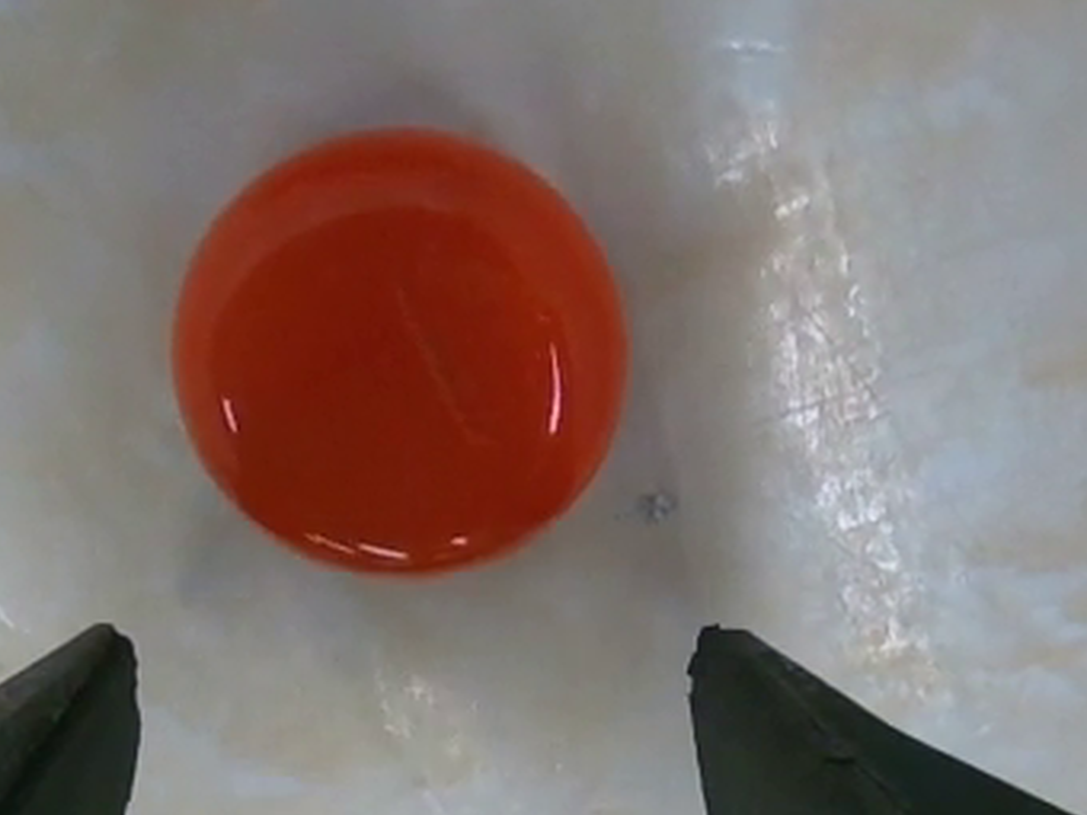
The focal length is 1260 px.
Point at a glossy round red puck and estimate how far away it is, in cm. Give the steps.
Pixel: (401, 353)
Edge pixels: (174, 351), (628, 351)
Apparent size = 628 - 174 = 454 px
Actual size ~ 4.9 cm
Depth = focal length * actual size / apparent size = 1260 * 4.9 / 454 = 13.6 cm
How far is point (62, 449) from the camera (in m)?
0.154
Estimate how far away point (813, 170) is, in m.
0.141
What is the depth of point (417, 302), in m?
0.126
